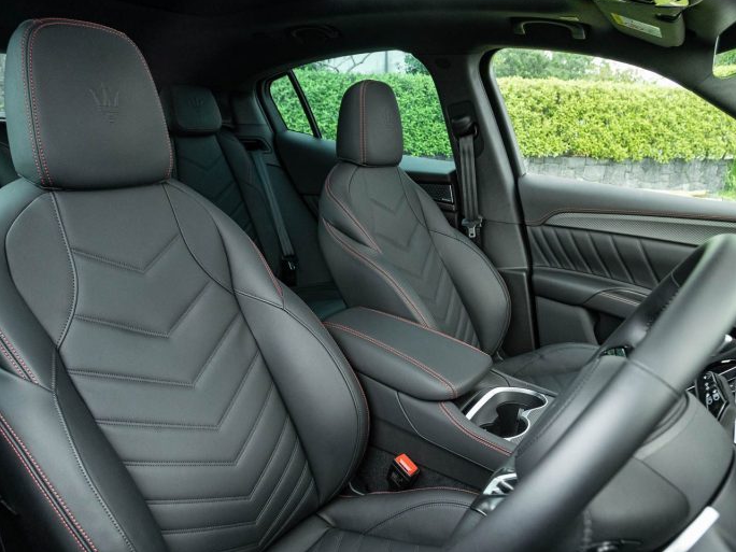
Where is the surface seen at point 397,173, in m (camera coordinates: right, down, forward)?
(0.12, -0.39, 2.46)

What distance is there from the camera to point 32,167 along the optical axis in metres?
1.22

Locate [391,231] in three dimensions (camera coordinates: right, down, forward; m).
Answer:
(0.09, -0.16, 2.29)

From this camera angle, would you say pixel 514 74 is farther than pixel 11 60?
Yes

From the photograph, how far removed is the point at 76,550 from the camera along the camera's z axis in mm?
979

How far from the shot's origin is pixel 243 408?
135 cm

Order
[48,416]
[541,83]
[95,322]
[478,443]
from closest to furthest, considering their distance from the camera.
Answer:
[48,416] < [95,322] < [478,443] < [541,83]

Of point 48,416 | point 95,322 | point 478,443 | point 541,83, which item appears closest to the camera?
point 48,416

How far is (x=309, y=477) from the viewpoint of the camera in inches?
57.2

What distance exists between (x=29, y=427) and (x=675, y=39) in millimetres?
1949

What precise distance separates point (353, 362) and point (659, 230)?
128cm

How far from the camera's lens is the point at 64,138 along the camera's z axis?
4.01ft

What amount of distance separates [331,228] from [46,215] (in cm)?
112

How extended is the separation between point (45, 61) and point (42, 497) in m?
0.77

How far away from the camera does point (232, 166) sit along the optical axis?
363cm

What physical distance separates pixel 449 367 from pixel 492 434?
226 millimetres

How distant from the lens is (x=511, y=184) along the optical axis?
273cm

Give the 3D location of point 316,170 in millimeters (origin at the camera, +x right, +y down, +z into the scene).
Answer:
(-278, -581, 3558)

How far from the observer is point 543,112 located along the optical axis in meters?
2.77

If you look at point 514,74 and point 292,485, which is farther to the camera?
point 514,74

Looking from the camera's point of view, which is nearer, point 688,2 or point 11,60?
point 11,60

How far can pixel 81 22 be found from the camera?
131 centimetres

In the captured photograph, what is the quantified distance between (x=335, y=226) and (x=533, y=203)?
3.04 feet
